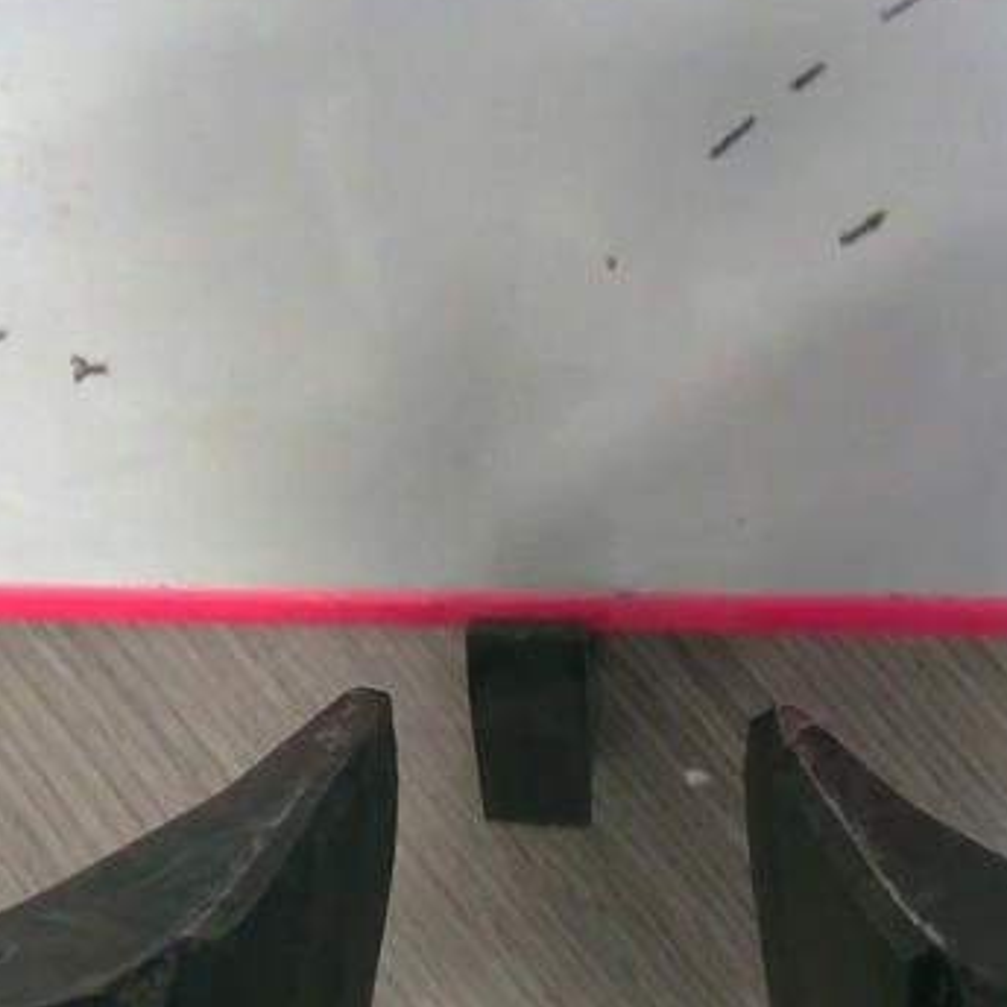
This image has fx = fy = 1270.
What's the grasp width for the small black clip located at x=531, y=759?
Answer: Somewhere near 1.4 centimeters.
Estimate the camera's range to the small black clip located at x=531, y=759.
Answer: I'd estimate 14.7 centimeters.
